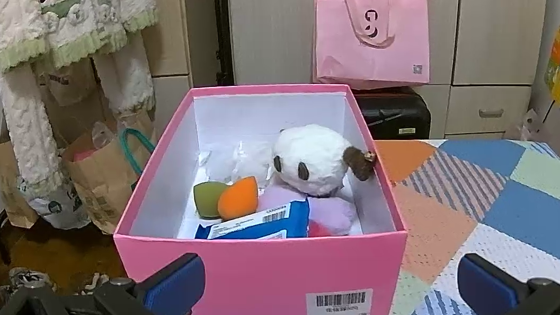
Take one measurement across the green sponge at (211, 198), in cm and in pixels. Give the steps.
True span ≈ 4.0 cm
Opposite edges: (211, 181), (211, 219)
Span in pixels = 219 − 181 = 38 px
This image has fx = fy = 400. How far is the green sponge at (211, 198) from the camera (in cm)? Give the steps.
Distance from the camera = focal length × true span ÷ span in pixels = 400 × 4.0 ÷ 38 = 42.1 cm
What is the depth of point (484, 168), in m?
0.531
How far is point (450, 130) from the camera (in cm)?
134.8
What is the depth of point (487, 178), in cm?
50.9
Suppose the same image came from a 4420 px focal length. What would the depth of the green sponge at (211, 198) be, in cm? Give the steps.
Distance from the camera = focal length × true span ÷ span in pixels = 4420 × 4.0 ÷ 38 = 465.3 cm
